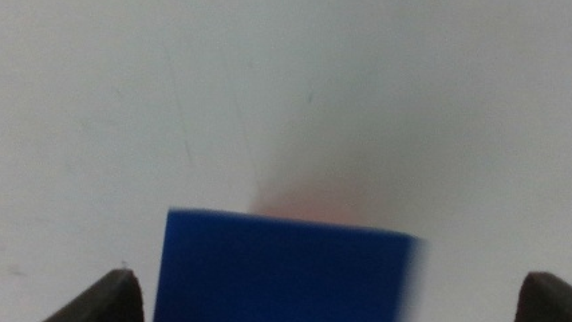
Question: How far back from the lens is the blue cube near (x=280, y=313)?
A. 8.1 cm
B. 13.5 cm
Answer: B. 13.5 cm

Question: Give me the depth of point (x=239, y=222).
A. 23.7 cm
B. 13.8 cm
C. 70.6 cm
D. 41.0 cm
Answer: B. 13.8 cm

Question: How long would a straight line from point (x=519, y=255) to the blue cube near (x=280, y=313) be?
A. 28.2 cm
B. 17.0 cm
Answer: B. 17.0 cm

